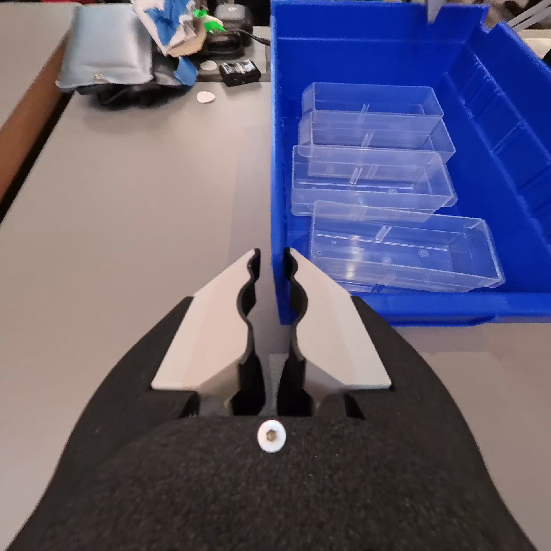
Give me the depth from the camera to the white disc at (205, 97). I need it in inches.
13 in from the camera.
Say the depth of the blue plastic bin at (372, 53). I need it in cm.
25 cm or so.
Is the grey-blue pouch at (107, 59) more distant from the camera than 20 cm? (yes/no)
Yes.
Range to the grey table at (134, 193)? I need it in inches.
Depth: 10 in.
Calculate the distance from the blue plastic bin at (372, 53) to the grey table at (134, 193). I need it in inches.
Looks like 12 in.
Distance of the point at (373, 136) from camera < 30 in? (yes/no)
Yes.
